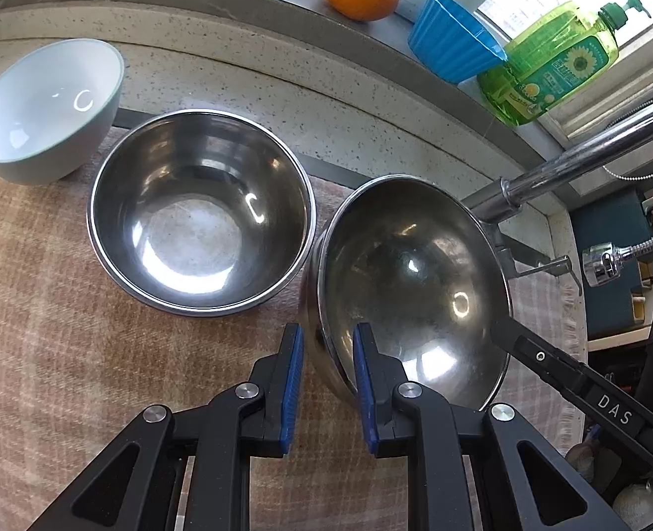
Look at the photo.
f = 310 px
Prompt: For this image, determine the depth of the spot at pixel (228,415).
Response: It's 6.8 centimetres away.

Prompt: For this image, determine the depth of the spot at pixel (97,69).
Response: It's 12.3 centimetres away.

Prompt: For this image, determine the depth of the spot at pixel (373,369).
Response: It's 9.1 centimetres away.

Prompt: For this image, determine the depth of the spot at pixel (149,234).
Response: It's 16.1 centimetres away.

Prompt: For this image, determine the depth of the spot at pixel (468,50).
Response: It's 21.9 centimetres away.

